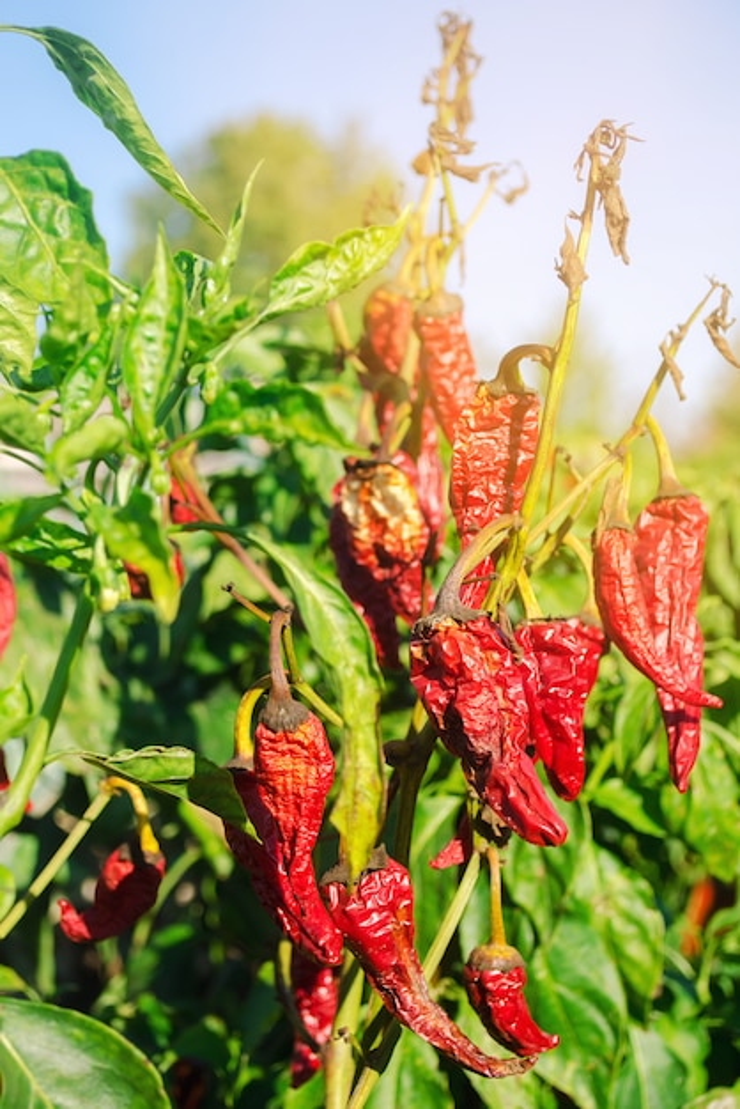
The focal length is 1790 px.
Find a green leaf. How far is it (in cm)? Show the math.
Location: (353, 698)
Opposite edges: (307, 557), (363, 865)
Size in pixels = sqrt((363 - 307)^2 + (865 - 557)^2) = 313 px
Actual size: about 10.4 cm
Distance from the camera = focal length * actual size / size in pixels = 1790 * 10.4 / 313 = 59.5 cm
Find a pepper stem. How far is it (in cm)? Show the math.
Location: (496, 899)
Opposite edges: (493, 845), (498, 946)
Size in pixels = sqrt((498 - 493)^2 + (946 - 845)^2) = 101 px
Actual size: about 3.7 cm
Distance from the camera = focal length * actual size / size in pixels = 1790 * 3.7 / 101 = 65.6 cm
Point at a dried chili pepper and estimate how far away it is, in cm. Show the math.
Location: (285, 814)
Opposite edges: (275, 615), (296, 945)
Size in pixels = sqrt((296 - 275)^2 + (945 - 615)^2) = 331 px
Actual size: about 11.5 cm
Distance from the camera = focal length * actual size / size in pixels = 1790 * 11.5 / 331 = 62.2 cm
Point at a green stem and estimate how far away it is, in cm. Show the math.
Location: (547, 411)
Opposite edges: (494, 610), (593, 167)
Size in pixels = sqrt((593 - 494)^2 + (610 - 167)^2) = 454 px
Actual size: about 15.1 cm
Distance from the camera = focal length * actual size / size in pixels = 1790 * 15.1 / 454 = 59.5 cm
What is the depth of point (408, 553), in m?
0.72
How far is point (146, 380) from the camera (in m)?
0.56
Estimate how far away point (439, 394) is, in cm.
76.9
